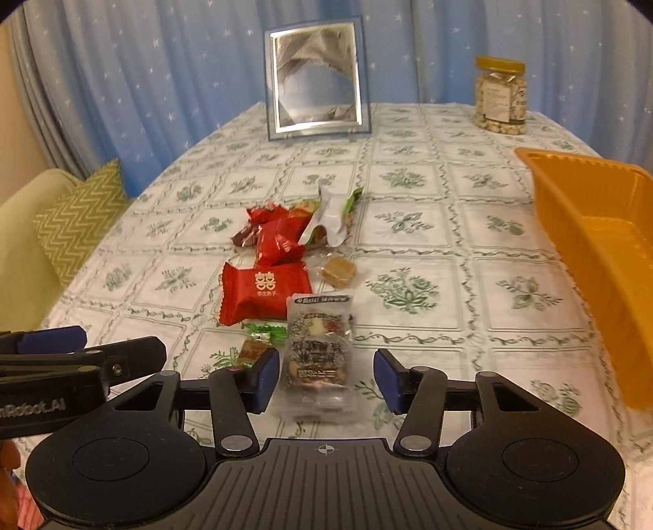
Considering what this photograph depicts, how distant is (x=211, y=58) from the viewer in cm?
64.5

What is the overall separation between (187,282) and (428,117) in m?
0.520

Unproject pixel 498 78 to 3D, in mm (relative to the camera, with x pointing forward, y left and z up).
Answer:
(367, -291, 343)

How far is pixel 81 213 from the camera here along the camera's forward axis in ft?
2.293

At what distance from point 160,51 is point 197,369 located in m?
0.935

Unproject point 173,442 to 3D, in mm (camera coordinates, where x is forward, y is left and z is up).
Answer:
(53, 32, -34)

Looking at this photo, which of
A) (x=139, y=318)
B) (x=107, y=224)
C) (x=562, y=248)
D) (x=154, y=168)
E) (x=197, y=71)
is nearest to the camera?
(x=562, y=248)

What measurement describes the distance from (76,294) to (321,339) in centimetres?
32.2

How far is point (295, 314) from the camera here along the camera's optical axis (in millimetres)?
190

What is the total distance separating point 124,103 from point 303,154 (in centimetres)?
88.6

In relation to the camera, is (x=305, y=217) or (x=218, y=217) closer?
(x=305, y=217)

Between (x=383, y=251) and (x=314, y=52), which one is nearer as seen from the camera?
(x=383, y=251)

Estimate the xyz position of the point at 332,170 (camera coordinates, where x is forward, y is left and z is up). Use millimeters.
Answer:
(371, -9, 142)

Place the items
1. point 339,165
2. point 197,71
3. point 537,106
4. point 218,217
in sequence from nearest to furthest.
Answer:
point 218,217
point 339,165
point 537,106
point 197,71

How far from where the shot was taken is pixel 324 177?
1.187 feet

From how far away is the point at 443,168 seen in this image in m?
0.340

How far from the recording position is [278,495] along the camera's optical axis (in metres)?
0.043

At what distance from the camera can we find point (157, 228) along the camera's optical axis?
353mm

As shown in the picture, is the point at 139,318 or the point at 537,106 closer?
the point at 139,318

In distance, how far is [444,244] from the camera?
0.807ft

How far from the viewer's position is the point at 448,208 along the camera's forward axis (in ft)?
0.932

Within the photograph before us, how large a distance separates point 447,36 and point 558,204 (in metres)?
0.666

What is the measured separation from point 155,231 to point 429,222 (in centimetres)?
32.7
